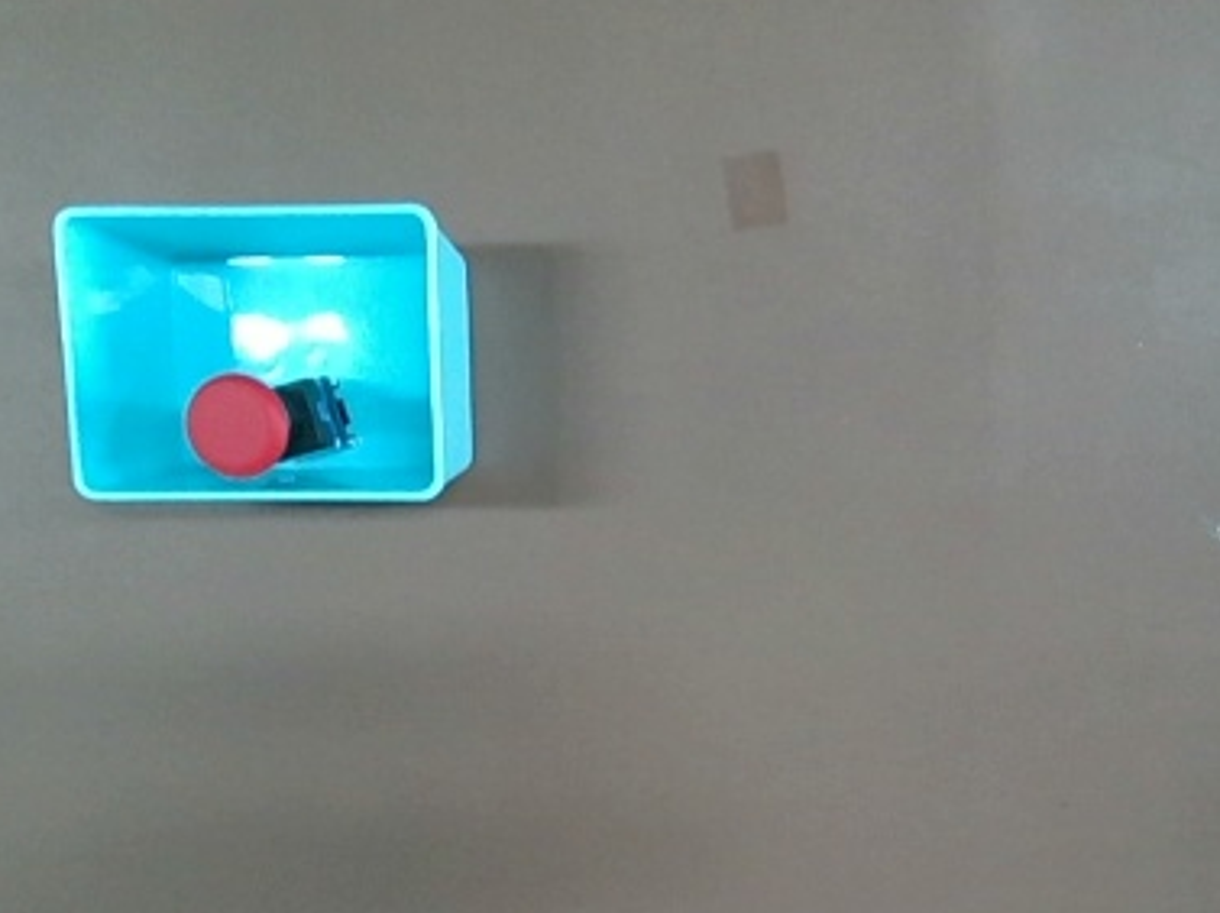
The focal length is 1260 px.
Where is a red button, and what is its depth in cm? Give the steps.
Pixel: (234, 412)
Edges: (201, 387), (274, 460)
Size in the image = √((274 - 201)² + (460 - 387)²) = 103 px
Physical size ≈ 3.7 cm
Depth = focal length · physical size / size in the image = 1260 · 3.7 / 103 = 45.3 cm
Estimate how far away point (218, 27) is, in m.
0.515
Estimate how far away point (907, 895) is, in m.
0.561
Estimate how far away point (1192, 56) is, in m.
0.504
